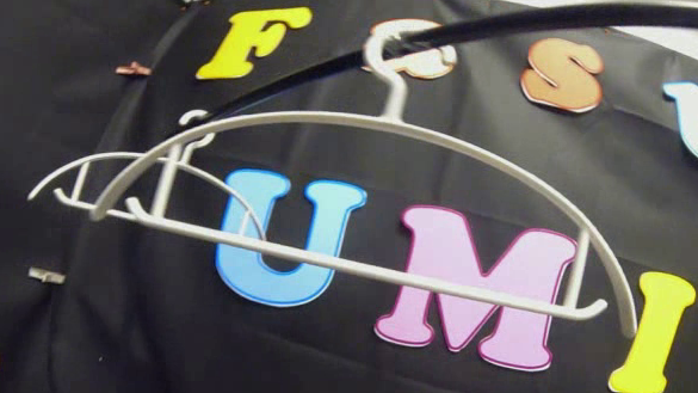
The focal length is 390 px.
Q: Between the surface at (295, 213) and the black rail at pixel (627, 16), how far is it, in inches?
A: 28.6 in.
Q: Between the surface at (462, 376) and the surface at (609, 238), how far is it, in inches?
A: 17.5 in.
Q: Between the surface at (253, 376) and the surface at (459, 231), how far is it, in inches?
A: 22.0 in.
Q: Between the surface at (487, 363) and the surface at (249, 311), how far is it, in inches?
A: 20.0 in.
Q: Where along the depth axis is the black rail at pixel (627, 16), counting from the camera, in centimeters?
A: 13.6 cm.
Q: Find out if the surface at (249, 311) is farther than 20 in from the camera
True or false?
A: True.
